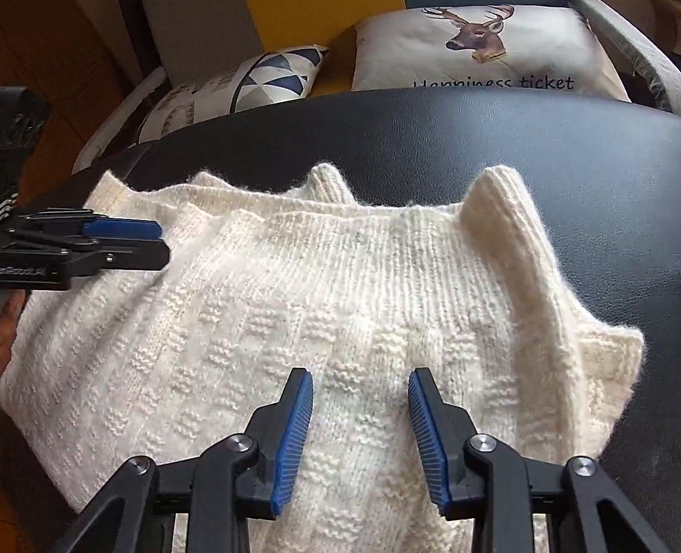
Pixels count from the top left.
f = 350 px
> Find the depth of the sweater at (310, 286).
17.5 cm from the camera.
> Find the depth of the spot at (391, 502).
11.0 cm from the camera.
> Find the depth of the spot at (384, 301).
16.1 cm from the camera.
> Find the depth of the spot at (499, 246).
15.0 cm from the camera.
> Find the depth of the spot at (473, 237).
16.6 cm from the camera.
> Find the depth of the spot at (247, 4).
64.9 cm from the camera.
